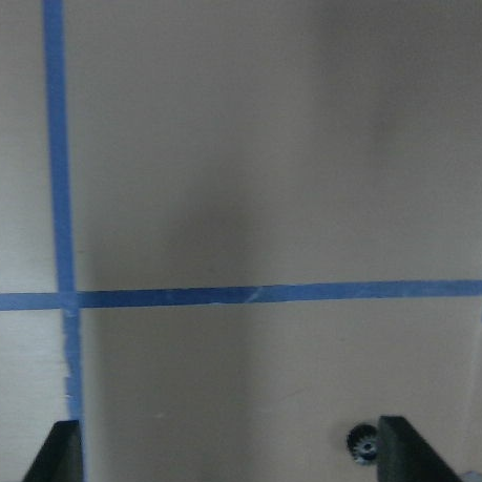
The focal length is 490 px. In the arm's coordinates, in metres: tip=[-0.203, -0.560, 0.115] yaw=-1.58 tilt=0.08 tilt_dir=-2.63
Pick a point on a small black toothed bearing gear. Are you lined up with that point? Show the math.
Small black toothed bearing gear: pixel (361, 438)
Going straight down, the gripper lands at: (202, 315)
Error right in the picture ≈ 0.096 m
Error up in the picture ≈ -0.082 m
Picture right, in the arm's axes = (cos(yaw), sin(yaw)) = (cos(-1.58), sin(-1.58)) = (-0.009, -1.000)
Picture up, in the arm's axes = (-sin(yaw), cos(yaw)) = (1.000, -0.009)
Move = error right × picture right + error up × picture up = 0.096 × (-0.009, -1.000) + (-0.082) × (1.000, -0.009) = (-0.083, -0.095) m
Goal = tip + move = (-0.203, -0.560) + (-0.083, -0.095) = (-0.286, -0.655) m
Length of the move = √((-0.083)² + (-0.095)²) = 0.126 m
Lined up (within 0.02 m)? 0.126 ≥ 0.02, so no
